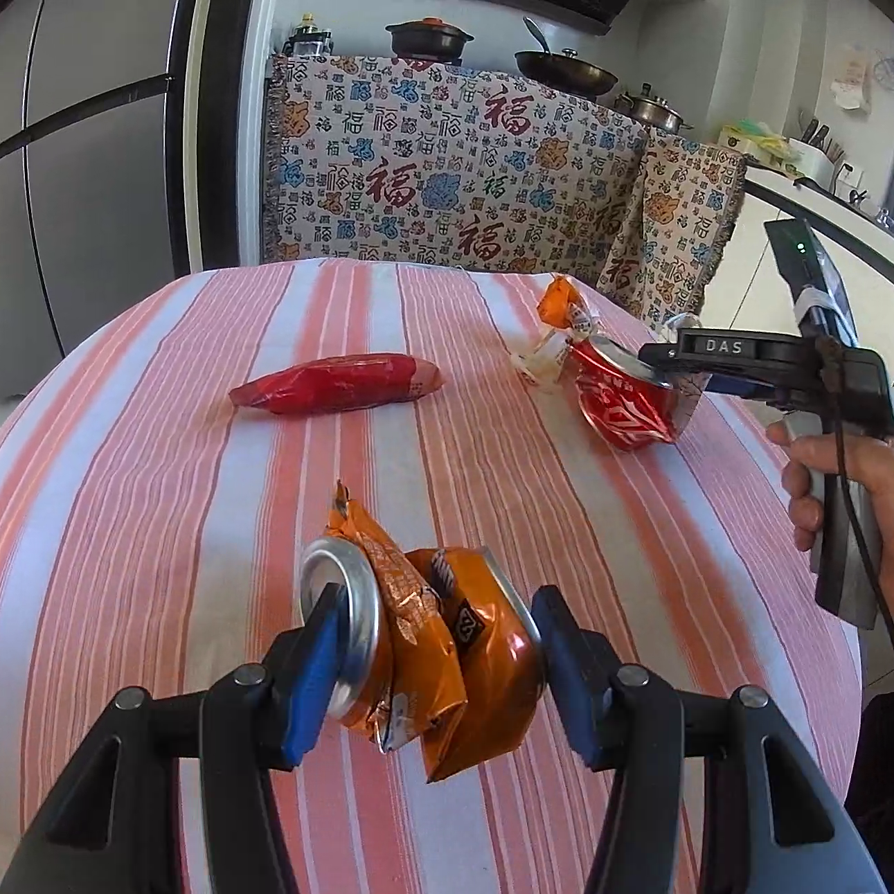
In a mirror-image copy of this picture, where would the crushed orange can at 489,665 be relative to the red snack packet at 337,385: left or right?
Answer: left
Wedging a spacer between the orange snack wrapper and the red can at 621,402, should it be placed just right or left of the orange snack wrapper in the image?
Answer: right
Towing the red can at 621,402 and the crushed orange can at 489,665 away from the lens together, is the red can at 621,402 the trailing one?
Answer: no
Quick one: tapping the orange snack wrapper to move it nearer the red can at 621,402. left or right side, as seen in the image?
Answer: left
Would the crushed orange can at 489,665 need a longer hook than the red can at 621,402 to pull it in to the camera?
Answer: no
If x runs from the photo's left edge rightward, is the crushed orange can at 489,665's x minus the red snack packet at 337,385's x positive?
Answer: yes
